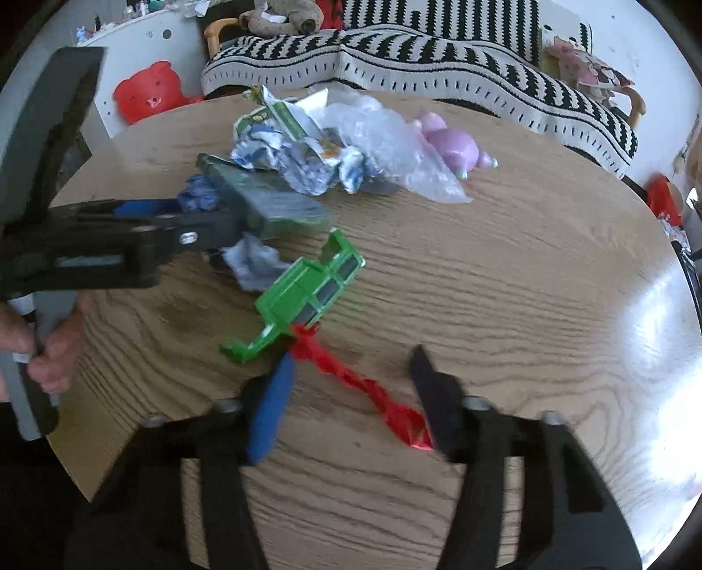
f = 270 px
Q1. Depth reading at the point at (367, 280)? Round it.
A1. 15 centimetres

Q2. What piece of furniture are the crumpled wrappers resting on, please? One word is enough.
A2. Table

Q3. The point at (254, 310) and the point at (293, 301): which of them is farther from the lens?
A3. The point at (254, 310)

Q4. Compare the depth of the purple toy at (452, 147) and the twisted red wrapper at (351, 382). Which is farther?
A4. The purple toy

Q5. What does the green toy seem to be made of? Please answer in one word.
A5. Plastic

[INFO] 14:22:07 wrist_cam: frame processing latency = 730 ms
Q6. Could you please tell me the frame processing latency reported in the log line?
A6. The reported frame processing latency is 730 ms.

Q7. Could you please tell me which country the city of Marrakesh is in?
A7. Morocco

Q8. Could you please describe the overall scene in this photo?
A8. A gripper is held over a round table with a green plastic toy, a twisted red strip, crumpled wrappers and a purple toy on it. Another dark gripper-like device, held by a hand, reaches in from the left. Behind the table is a seat covered with a black-and-white patterned cloth.

